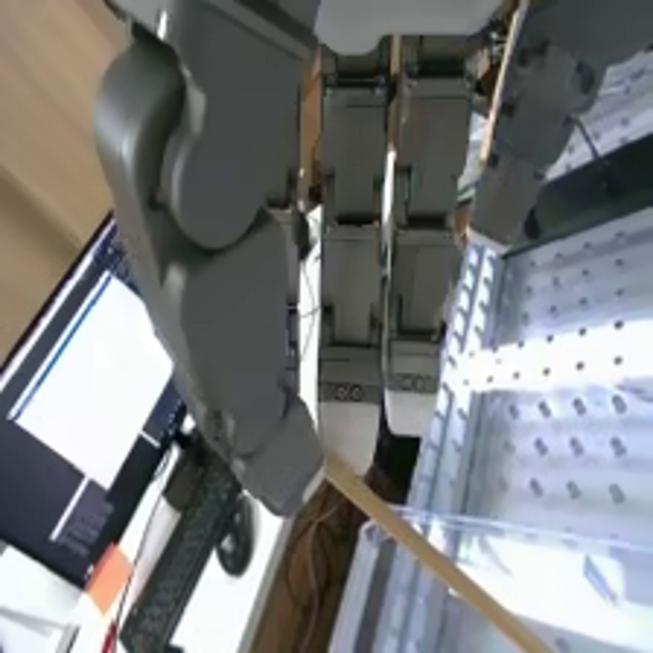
**Question:** The spot at (529, 392) is how far from the camera?
a. 68 centimeters
b. 16 centimeters
c. 33 centimeters
d. 139 centimeters
**Answer:** c

**Question:** The spot at (631, 365) is how far from the camera?
a. 64 centimeters
b. 42 centimeters
c. 28 centimeters
d. 18 centimeters
**Answer:** c

**Question:** The spot at (599, 322) is how far from the camera?
a. 11 centimeters
b. 6 centimeters
c. 18 centimeters
d. 32 centimeters
**Answer:** d

**Question:** The spot at (269, 616) is how far from the camera?
a. 245 centimeters
b. 158 centimeters
c. 101 centimeters
d. 65 centimeters
**Answer:** b

